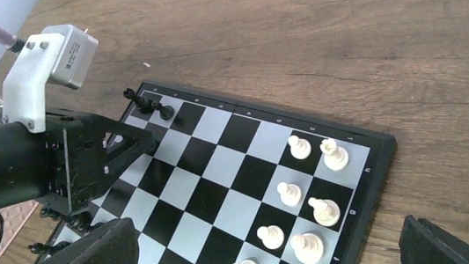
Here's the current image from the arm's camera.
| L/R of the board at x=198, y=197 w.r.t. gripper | Left |
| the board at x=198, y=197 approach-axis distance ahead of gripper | 161 mm |
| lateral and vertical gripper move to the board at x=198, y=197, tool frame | Left 58 mm / down 114 mm |
